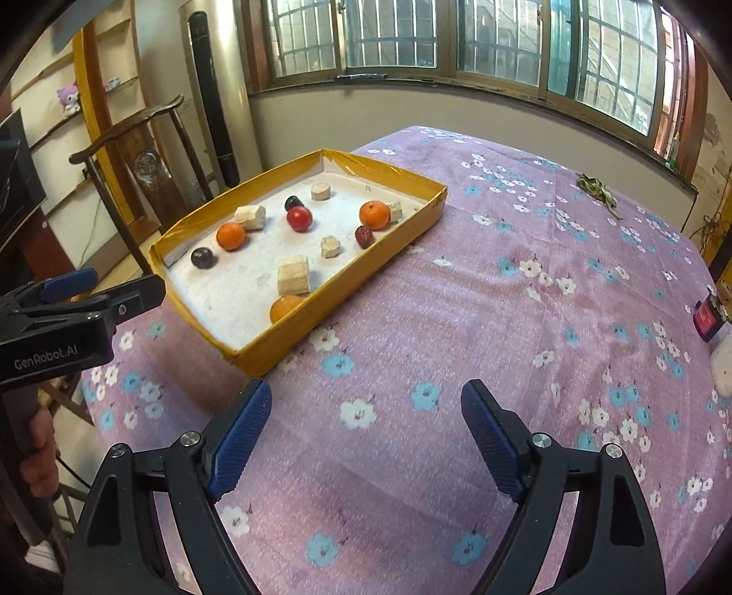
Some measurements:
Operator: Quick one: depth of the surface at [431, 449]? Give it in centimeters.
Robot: 16.6
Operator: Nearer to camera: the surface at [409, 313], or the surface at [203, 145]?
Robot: surface at [409, 313]
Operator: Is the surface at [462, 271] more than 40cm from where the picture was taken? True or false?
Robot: False.
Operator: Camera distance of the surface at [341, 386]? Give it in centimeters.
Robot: 20.1
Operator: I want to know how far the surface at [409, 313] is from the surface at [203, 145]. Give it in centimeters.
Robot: 203.4
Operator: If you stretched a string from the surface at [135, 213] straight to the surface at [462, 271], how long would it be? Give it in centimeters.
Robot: 207.8
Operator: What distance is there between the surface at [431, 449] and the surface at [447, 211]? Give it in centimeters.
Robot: 29.9
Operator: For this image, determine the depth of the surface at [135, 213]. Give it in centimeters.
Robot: 137.0
